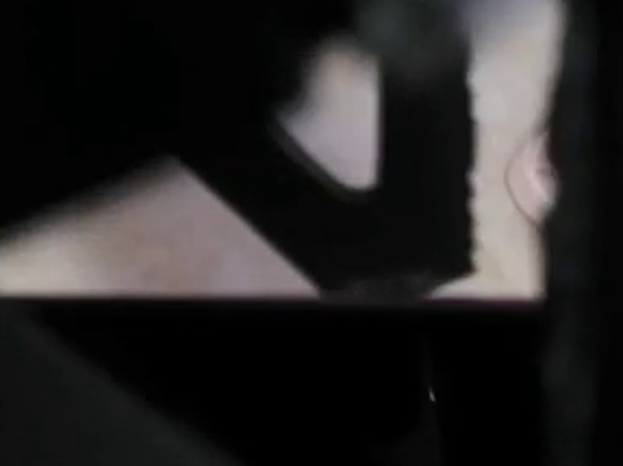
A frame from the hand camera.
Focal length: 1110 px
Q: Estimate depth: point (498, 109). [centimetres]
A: Roughly 36.6 centimetres.
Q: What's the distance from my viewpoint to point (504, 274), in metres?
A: 0.332 metres from the camera.
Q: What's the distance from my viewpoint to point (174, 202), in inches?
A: I'd say 11.5 inches.
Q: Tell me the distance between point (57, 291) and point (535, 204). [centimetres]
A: I get 16.0 centimetres.
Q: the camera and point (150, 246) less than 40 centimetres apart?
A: Yes
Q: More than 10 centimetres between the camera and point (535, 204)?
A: Yes
